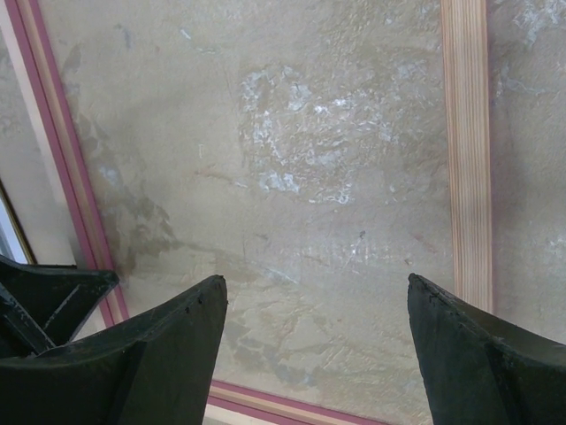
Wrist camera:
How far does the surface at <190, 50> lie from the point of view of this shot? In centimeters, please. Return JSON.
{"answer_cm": 25}
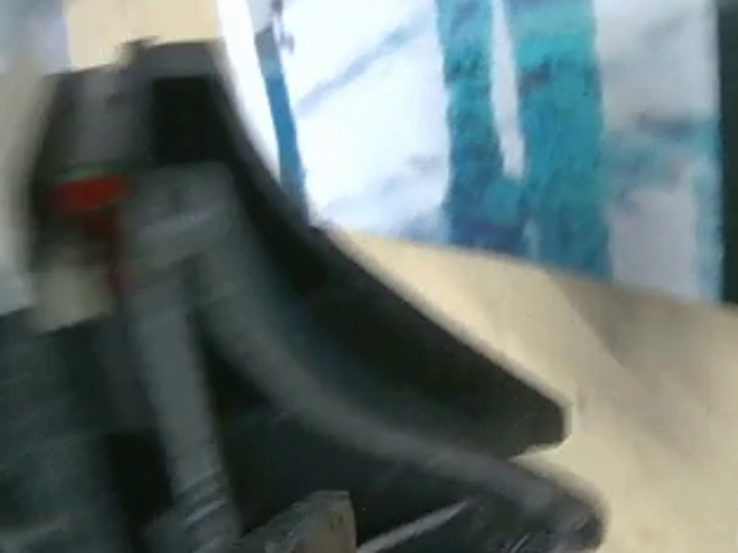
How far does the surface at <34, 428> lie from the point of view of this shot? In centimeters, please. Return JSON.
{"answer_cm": 16}
